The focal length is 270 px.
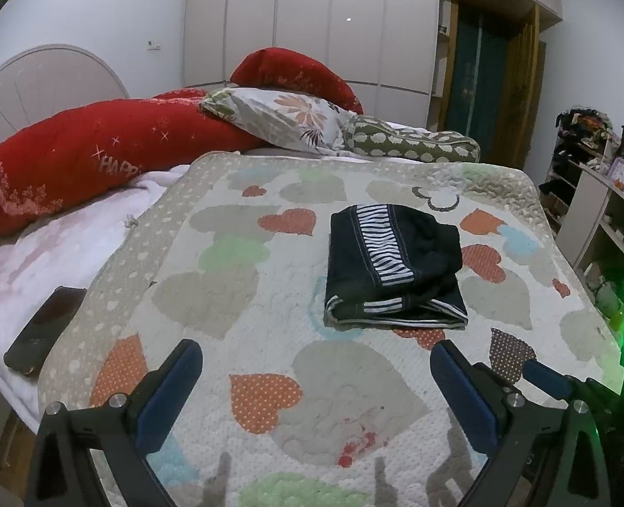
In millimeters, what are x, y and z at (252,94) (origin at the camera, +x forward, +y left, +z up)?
(658, 169, 451)

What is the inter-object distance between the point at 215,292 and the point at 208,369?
0.10 m

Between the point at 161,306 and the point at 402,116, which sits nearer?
the point at 161,306

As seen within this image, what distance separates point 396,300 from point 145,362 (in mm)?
251

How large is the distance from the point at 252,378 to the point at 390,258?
0.569 feet

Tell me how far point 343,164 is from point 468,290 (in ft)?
1.51

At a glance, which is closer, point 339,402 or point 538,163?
point 339,402

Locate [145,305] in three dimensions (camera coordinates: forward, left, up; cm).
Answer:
(26.3, 19.0, -5.7)

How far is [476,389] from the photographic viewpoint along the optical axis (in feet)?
0.22

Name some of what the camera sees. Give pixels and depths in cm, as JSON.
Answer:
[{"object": "folded black pants", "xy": [393, 266], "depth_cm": 25.8}]

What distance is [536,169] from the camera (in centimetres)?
188.7

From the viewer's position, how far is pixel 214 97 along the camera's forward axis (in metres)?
0.62

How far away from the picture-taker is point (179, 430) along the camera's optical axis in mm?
161

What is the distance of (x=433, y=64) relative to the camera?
1586mm

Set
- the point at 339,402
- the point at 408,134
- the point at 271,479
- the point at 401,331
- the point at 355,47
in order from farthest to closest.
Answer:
the point at 355,47 > the point at 408,134 > the point at 401,331 > the point at 339,402 > the point at 271,479

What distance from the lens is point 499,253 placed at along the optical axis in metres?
0.36

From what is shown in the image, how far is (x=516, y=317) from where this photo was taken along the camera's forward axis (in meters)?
0.26

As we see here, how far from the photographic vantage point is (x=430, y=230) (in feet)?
0.96
